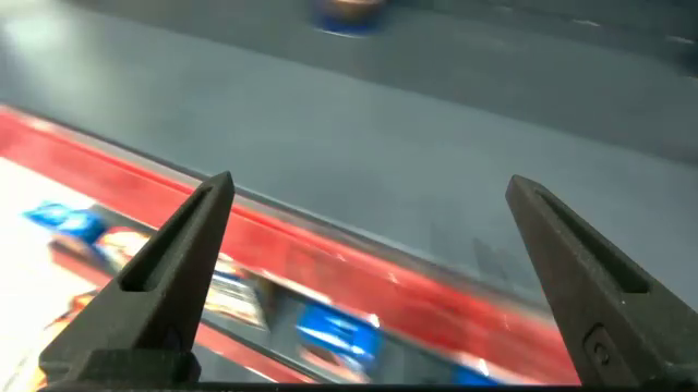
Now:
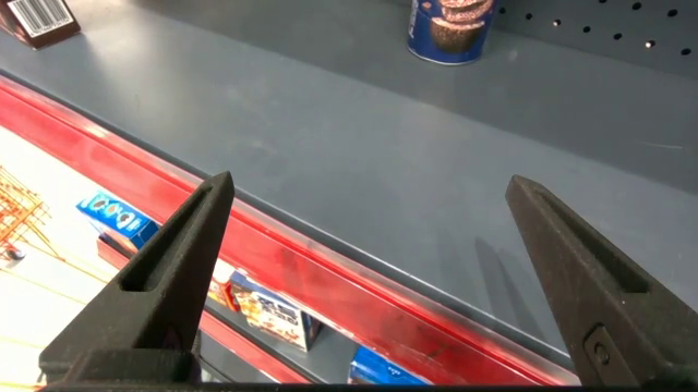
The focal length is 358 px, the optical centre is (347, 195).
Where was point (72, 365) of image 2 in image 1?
on the gripper
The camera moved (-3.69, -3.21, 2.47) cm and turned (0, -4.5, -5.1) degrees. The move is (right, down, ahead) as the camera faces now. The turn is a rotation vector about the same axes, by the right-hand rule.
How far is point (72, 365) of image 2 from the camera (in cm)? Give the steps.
In image 1: it moves with the camera, so can't triangulate
Depth ≈ 6.0 cm
